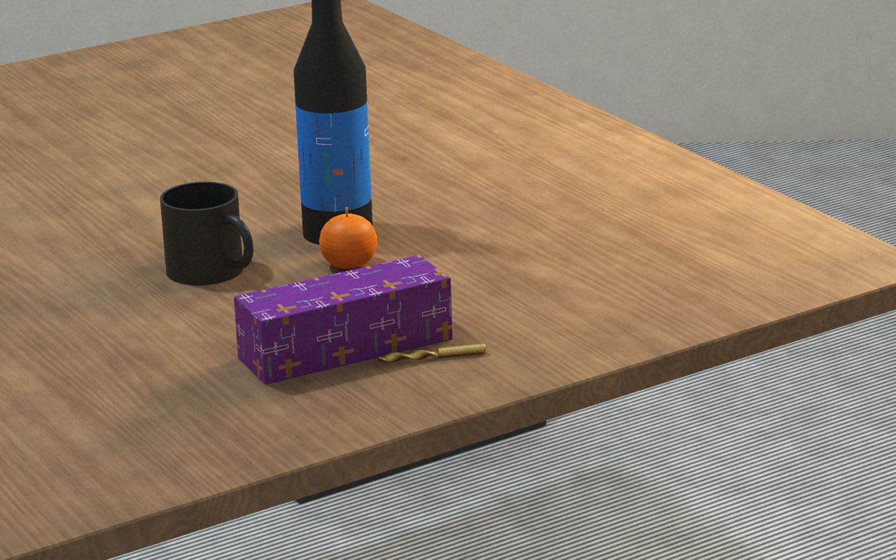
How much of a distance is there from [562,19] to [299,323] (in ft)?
10.610

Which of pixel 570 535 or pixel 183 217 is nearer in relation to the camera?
pixel 183 217

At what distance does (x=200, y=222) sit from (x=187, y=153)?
15.75 inches

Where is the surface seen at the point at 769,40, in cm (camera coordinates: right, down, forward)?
(73.4, -54.5, 534.7)

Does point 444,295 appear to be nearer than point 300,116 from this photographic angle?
Yes

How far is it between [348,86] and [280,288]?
0.291m

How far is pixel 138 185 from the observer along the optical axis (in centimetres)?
267.9

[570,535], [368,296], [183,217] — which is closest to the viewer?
[368,296]

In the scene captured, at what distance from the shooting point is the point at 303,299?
2211 millimetres

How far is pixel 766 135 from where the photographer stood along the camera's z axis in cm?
543.9

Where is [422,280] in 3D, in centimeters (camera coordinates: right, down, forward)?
(-2.4, 0.0, 224.5)

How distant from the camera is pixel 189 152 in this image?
277.5cm

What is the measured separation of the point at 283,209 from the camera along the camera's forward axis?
8.528ft

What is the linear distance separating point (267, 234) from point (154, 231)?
126 millimetres

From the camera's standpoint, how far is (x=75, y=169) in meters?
2.732

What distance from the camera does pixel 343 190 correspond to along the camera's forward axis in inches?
97.43

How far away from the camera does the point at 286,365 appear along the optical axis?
219.9 centimetres

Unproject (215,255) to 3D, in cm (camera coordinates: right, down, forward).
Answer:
(-23.9, -2.5, 240.4)

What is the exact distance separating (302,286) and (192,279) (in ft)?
0.697

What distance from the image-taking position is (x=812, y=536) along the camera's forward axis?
148.79 inches

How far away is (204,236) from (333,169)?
163 millimetres

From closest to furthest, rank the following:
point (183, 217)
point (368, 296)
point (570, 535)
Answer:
point (368, 296)
point (183, 217)
point (570, 535)
